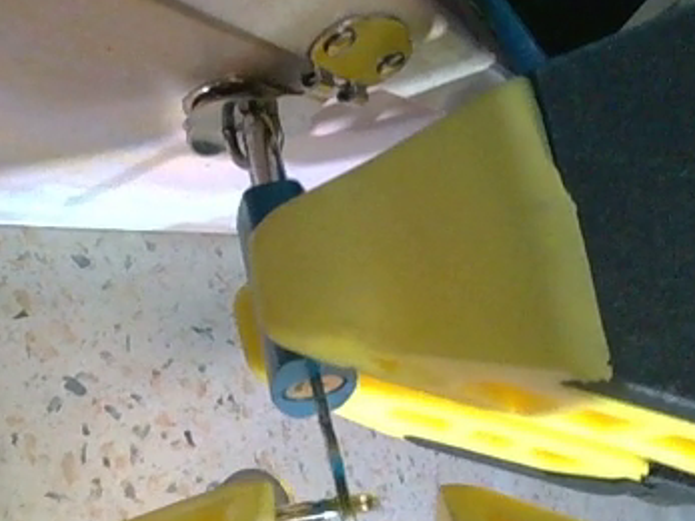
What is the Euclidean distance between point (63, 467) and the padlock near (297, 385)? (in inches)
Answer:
2.1 in.
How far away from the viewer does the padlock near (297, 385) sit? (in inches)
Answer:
4.1 in.
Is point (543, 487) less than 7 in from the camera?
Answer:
No.
